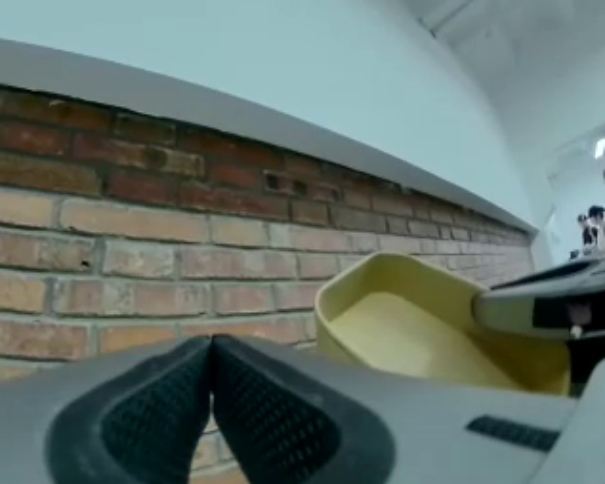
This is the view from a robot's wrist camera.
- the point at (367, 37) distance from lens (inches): 33
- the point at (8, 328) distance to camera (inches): 9
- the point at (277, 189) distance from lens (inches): 23
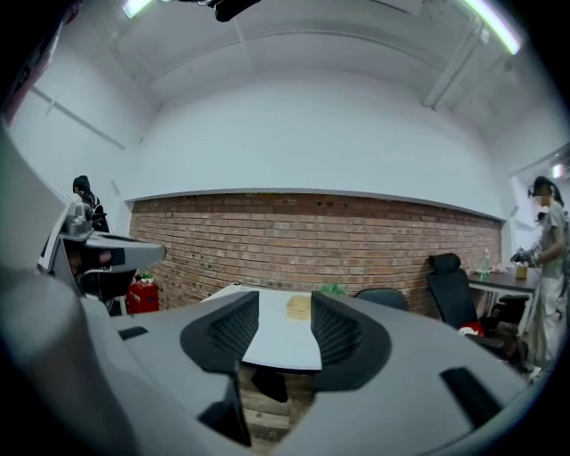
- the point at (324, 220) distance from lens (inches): 35
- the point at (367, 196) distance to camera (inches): 32
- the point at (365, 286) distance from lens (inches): 31
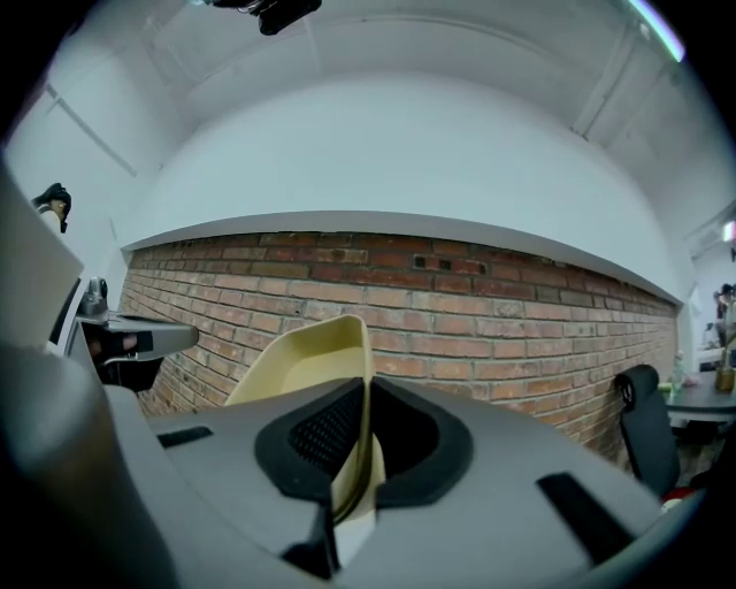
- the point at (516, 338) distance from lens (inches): 15
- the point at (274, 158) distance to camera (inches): 19
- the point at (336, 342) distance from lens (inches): 7
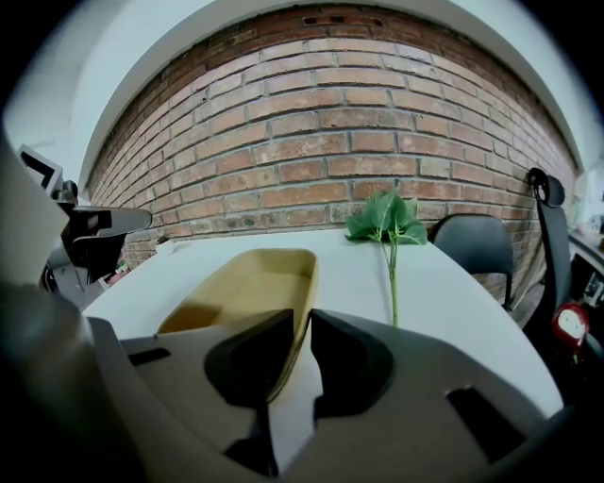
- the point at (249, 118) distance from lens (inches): 11
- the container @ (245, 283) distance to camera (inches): 7
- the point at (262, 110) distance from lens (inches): 11
